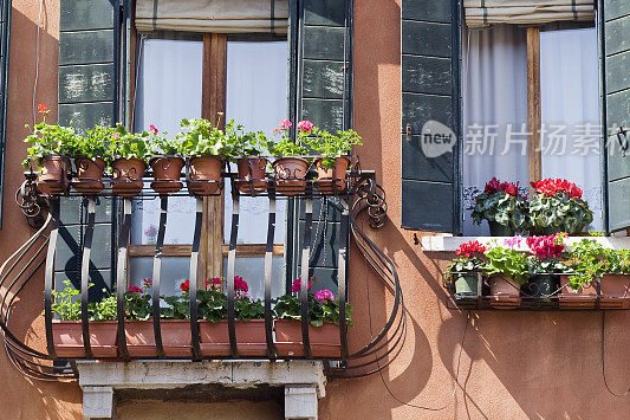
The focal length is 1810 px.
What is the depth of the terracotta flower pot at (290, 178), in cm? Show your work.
Edges: (290, 156), (290, 196)
Actual size ≈ 21.6 cm
Size in pixels = 196 − 156 = 40 px
Distance = focal length × actual size / size in pixels = 1810 × 21.6 / 40 = 977.4 cm
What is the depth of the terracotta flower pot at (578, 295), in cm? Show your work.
Edges: (558, 295), (597, 295)
Actual size ≈ 21.4 cm
Size in pixels = 597 − 558 = 39 px
Distance = focal length × actual size / size in pixels = 1810 × 21.4 / 39 = 993.2 cm
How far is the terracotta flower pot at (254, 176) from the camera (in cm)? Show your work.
Edges: (252, 156), (252, 195)
Actual size ≈ 22.0 cm
Size in pixels = 195 − 156 = 39 px
Distance = focal length × actual size / size in pixels = 1810 × 22.0 / 39 = 1021.0 cm
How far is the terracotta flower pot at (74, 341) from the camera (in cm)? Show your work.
Edges: (53, 339), (116, 339)
Actual size ≈ 35.1 cm
Size in pixels = 116 − 53 = 63 px
Distance = focal length × actual size / size in pixels = 1810 × 35.1 / 63 = 1008.4 cm
